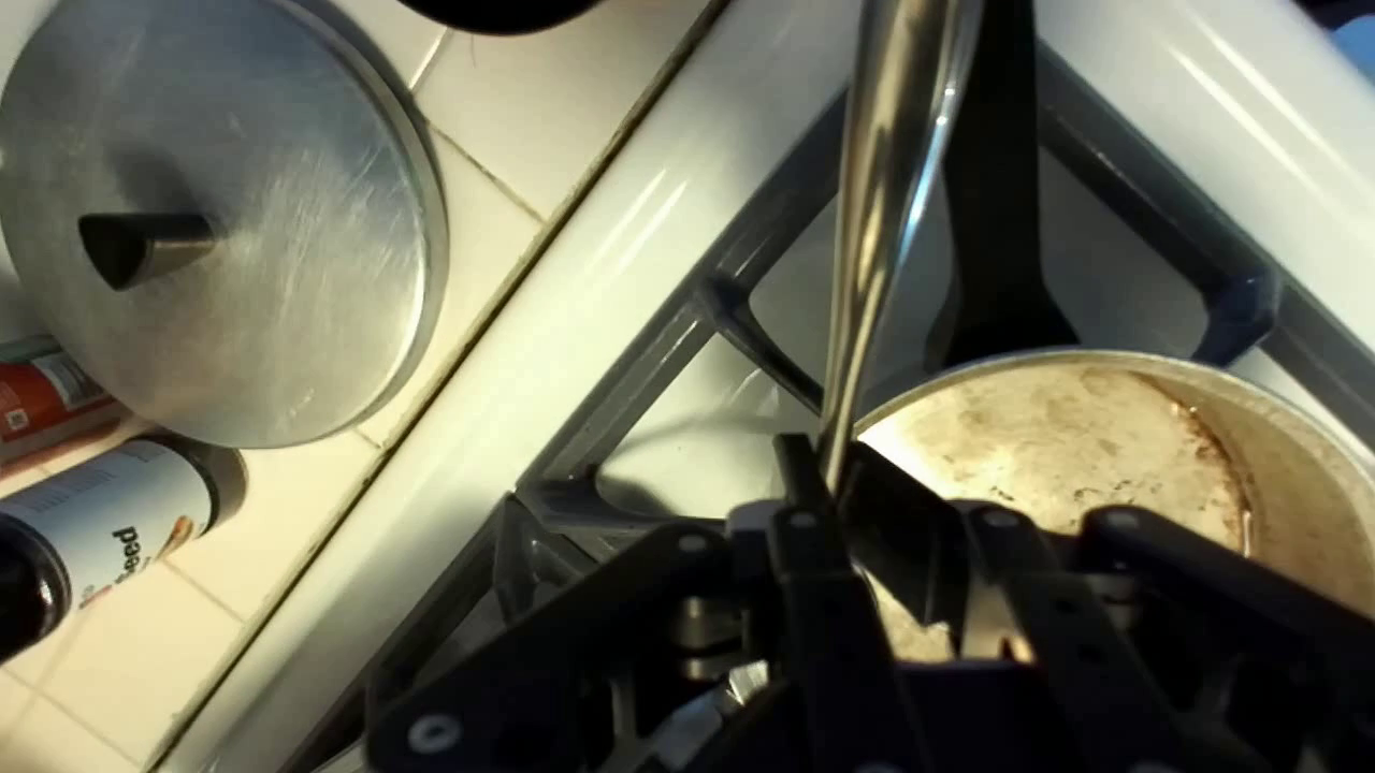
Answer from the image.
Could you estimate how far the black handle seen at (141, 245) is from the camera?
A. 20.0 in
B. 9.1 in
B
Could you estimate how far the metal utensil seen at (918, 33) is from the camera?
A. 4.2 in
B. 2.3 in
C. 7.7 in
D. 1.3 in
A
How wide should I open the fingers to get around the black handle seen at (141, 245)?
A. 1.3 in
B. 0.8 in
B
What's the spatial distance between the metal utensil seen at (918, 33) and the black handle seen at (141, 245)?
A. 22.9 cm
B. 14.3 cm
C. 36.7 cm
A
